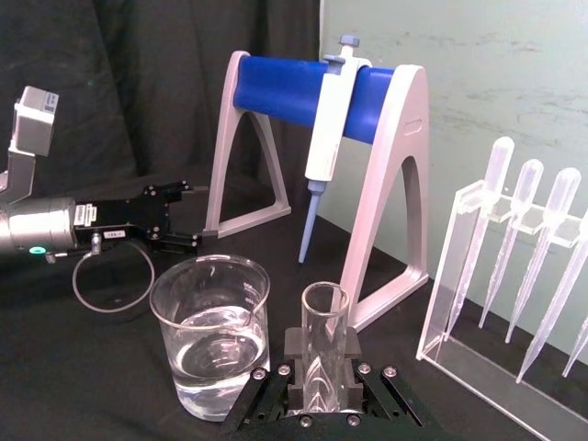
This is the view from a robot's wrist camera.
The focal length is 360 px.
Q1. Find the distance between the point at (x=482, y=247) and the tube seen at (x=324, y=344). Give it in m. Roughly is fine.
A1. 0.71 meters

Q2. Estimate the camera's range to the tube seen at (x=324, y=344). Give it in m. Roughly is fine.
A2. 0.14 meters

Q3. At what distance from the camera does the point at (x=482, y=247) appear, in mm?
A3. 738 millimeters

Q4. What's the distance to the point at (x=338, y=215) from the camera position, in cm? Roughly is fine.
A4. 106 centimeters

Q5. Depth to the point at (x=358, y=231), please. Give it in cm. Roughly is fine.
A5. 36 centimeters

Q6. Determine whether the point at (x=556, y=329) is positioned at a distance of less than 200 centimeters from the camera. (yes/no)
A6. yes

